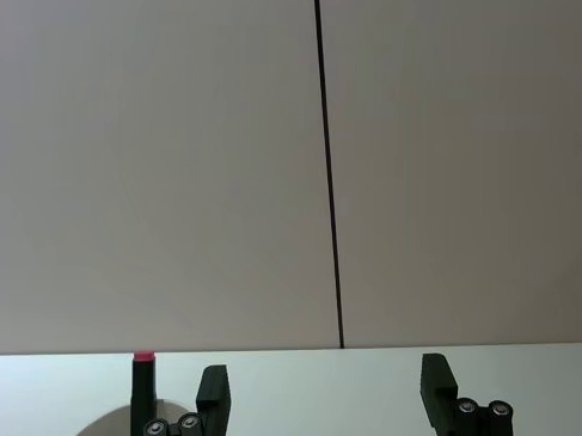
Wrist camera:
<question>Tell me the distance from the camera to point x=100, y=135.</question>
<answer>45.4 centimetres</answer>
<question>Camera distance of point x=530, y=357?</question>
<answer>47.4 centimetres</answer>
<question>Determine the distance from point x=78, y=170 to point x=510, y=247.</question>
<answer>42.9 centimetres</answer>
